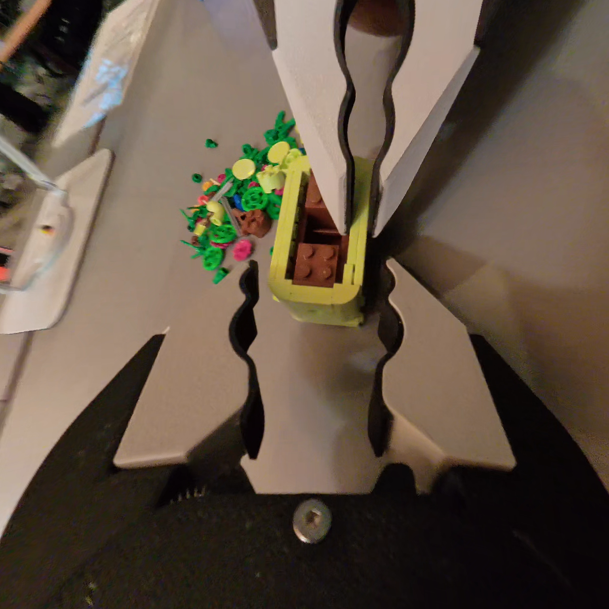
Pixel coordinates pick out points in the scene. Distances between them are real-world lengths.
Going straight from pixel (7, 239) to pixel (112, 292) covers 412.5 centimetres.
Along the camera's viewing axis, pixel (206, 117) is 29.7 centimetres out.
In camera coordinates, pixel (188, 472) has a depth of 6.4 centimetres.
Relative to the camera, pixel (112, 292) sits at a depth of 29.9 centimetres.
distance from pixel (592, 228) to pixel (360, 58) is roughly 17.5 centimetres
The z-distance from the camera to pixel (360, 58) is 20.6 centimetres.
